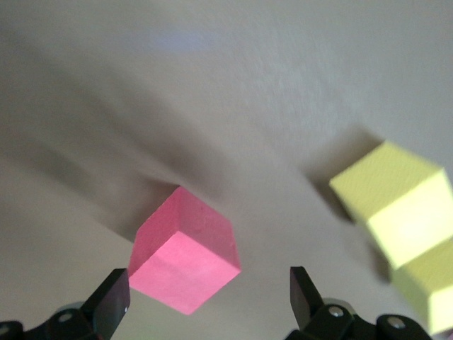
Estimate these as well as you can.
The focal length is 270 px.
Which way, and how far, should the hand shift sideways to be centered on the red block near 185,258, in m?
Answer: Left 0.018 m
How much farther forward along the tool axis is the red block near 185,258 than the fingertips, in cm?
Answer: Approx. 2.0 cm
